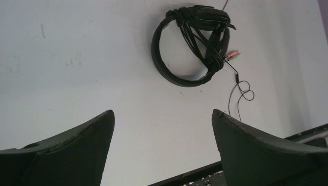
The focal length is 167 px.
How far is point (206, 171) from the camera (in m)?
0.37
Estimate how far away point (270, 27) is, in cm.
49.7
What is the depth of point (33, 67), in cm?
28.1
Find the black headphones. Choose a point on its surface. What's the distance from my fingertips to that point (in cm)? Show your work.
Where the fingertips would meet: at (163, 113), depth: about 14.9 cm
Black headphones: at (189, 46), depth: about 38.9 cm
Forward = object depth - fingertip depth = 38.9 - 14.9 = 24.0 cm
Right of the fingertips: about 6.1 cm
Down from the fingertips: about -12.7 cm
Total distance = sqrt(forward^2 + right^2 + down^2) = sqrt(24.0^2 + 6.1^2 + (-12.7)^2) = 27.8 cm
